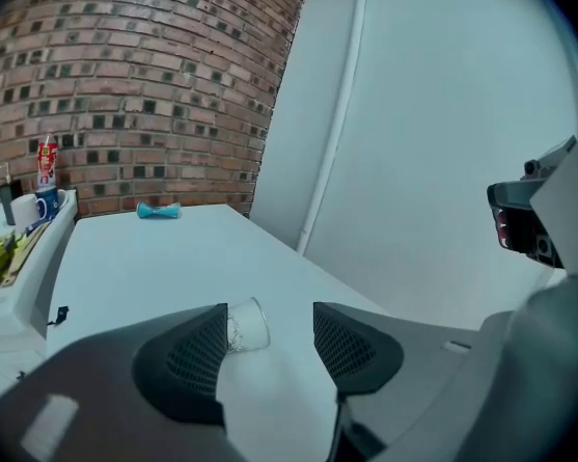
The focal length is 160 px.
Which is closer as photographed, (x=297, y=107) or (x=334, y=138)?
(x=334, y=138)

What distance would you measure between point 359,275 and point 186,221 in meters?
0.67

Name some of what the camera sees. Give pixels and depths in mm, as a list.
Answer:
- cup [246,325]: 167 mm

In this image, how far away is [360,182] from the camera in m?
0.54

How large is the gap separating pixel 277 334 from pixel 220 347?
18.1cm

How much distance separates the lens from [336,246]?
63.6 centimetres

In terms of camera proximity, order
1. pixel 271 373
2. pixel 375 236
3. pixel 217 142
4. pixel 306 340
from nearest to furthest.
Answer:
pixel 271 373, pixel 306 340, pixel 375 236, pixel 217 142

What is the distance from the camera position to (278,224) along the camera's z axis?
0.82m

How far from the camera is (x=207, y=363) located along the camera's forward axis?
0.07 m

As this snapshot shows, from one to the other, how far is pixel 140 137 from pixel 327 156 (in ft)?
2.30

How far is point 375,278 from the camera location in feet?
1.80

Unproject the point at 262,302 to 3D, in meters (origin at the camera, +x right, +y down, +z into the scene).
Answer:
(-0.051, 0.139, 0.286)

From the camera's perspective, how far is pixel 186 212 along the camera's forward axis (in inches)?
20.24

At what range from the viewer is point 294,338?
23.5cm

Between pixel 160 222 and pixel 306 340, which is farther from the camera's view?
pixel 160 222

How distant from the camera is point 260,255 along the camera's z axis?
427 mm

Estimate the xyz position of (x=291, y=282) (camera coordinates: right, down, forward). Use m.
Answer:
(0.006, 0.124, 0.366)

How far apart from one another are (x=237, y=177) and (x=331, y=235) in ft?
1.81
